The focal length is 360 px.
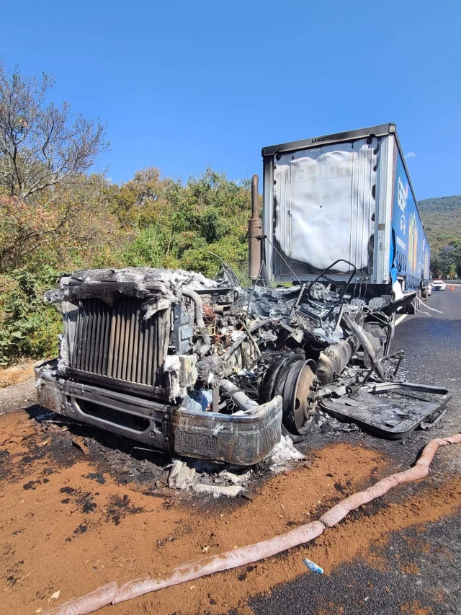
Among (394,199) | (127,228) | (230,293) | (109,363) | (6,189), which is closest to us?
(109,363)

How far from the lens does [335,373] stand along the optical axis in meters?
4.40

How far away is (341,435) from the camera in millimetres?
3607

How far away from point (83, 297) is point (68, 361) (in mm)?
639

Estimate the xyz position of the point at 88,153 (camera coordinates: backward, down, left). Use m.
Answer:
(-11.13, -4.73, 4.37)

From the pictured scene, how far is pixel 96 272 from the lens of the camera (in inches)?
127

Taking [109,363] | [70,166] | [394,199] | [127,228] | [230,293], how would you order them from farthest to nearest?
1. [127,228]
2. [70,166]
3. [394,199]
4. [230,293]
5. [109,363]

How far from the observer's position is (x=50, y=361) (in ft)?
12.1

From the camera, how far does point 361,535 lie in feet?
7.13

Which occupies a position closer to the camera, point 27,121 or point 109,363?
point 109,363

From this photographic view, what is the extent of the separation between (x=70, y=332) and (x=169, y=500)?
169 centimetres

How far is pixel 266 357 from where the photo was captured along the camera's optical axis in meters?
3.69

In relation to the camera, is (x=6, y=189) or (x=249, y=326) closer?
(x=249, y=326)

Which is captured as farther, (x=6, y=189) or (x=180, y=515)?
(x=6, y=189)

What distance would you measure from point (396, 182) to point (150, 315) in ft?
18.3

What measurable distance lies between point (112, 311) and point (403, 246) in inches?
282

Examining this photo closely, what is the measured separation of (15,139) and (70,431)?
8.76 m

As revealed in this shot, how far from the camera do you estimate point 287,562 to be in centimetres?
197

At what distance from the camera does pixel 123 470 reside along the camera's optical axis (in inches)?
116

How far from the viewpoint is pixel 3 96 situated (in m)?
8.89

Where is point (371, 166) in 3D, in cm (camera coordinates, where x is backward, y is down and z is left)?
(-573, -222, -222)

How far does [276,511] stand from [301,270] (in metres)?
4.58

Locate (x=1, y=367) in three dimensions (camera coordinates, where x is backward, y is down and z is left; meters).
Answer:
(-6.02, 0.99, 3.80)
